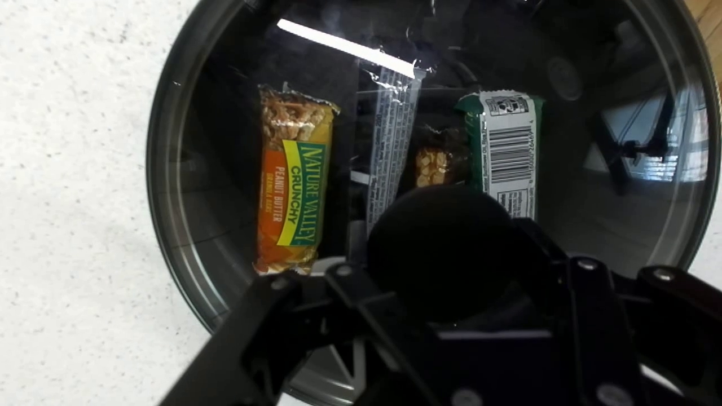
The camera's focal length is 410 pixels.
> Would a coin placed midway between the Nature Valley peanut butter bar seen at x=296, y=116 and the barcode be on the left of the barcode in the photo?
yes
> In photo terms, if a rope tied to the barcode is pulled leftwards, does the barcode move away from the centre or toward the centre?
toward the centre
